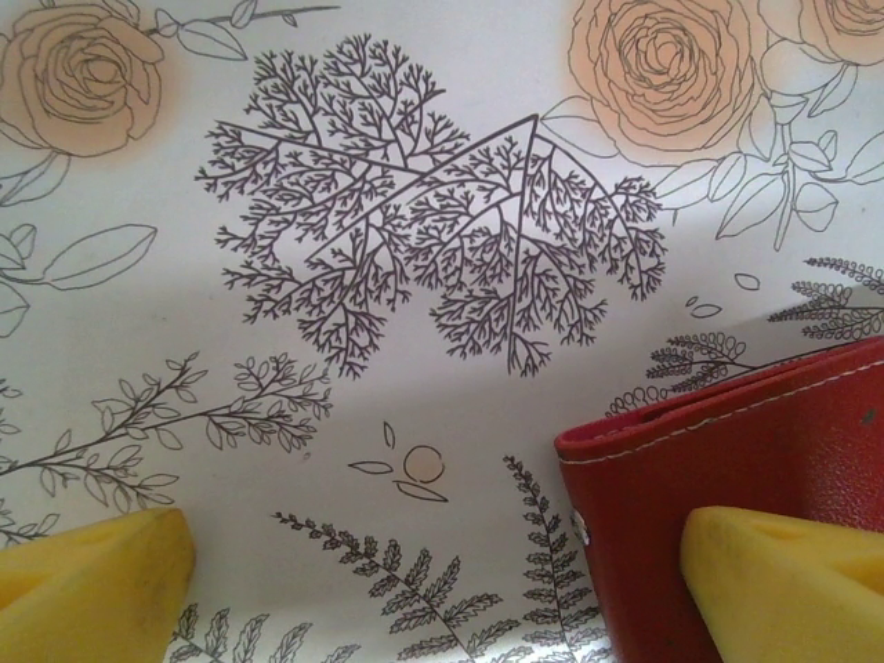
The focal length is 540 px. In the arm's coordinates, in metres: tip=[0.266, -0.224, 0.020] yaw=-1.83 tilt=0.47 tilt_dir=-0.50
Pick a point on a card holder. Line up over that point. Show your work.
Card holder: at (783, 441)
Where the gripper would land: (452, 515)
Gap right in the image ~ 0.056 m
Gap up in the image ~ 0.015 m
Image right, in the arm's axes = (cos(yaw), sin(yaw)) = (cos(-1.83), sin(-1.83)) = (-0.256, -0.967)
Image up, in the arm's axes = (-sin(yaw), cos(yaw)) = (0.967, -0.256)
Move = gap right * image right + gap up * image up = 0.056 * (-0.256, -0.967) + 0.015 * (0.967, -0.256) = (0.000, -0.058) m
New position = tip + move = (0.266, -0.224) + (0.000, -0.058) = (0.266, -0.282) m
Distance to move = sqrt(0.000**2 + (-0.058)**2) = 0.058 m
Lined up before the move (within 0.02 m)? 0.058 >= 0.02, so no
